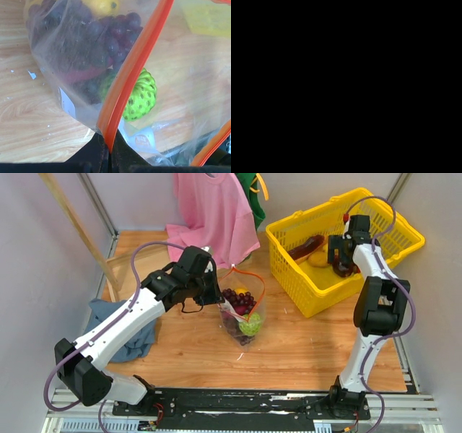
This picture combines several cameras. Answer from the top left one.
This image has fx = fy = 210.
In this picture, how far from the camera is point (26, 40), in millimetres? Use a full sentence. From the viewpoint of this photo, point (26, 40) is 298 mm away.
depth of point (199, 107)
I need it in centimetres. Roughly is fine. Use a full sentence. The range from the camera to point (199, 107) is 50 cm.
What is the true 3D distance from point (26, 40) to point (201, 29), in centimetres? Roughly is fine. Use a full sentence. The segment joining point (26, 40) and point (201, 29) has a length of 32 cm.
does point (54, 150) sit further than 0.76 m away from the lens No
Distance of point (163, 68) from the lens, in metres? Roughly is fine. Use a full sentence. The z-distance from the camera to point (163, 68) is 0.43 m.
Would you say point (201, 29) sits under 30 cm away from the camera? No
